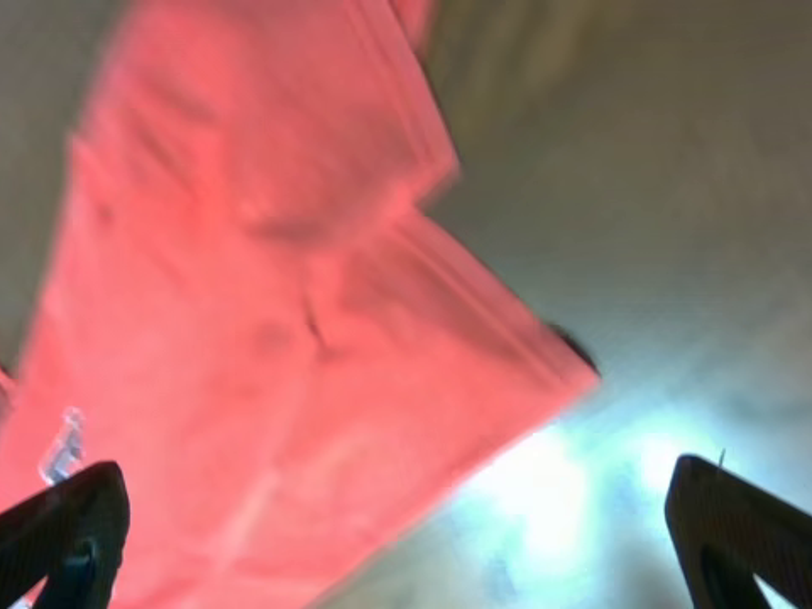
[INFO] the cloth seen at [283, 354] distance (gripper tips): 22.1 cm
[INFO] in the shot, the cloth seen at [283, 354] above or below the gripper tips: above
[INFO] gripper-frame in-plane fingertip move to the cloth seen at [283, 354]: left 6.2 cm; down 8.3 cm
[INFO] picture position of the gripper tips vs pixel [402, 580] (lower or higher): higher
